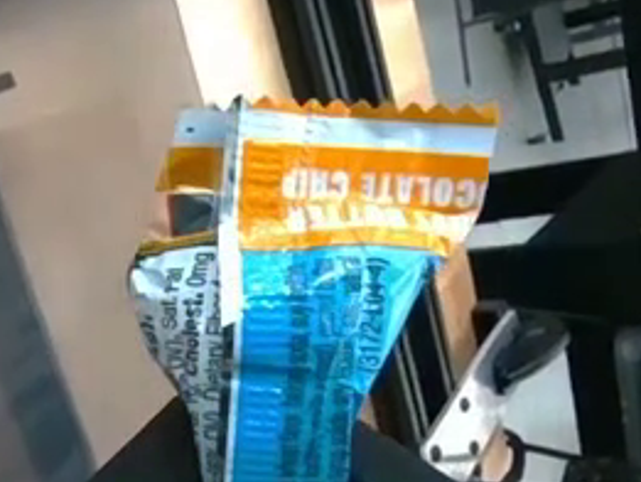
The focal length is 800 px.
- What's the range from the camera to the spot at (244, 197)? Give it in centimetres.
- 8.1 cm
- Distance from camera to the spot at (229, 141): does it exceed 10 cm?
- No
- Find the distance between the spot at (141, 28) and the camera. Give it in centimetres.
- 22.4 cm
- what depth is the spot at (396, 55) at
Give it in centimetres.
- 50.2 cm
